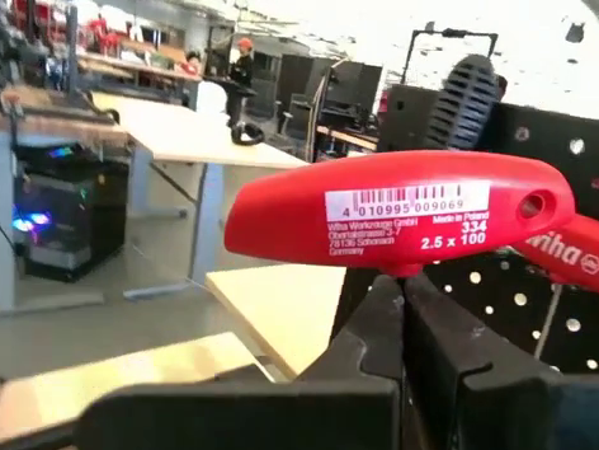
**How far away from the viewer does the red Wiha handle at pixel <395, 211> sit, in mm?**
84 mm

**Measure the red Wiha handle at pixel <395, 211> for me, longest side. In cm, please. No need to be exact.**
8 cm

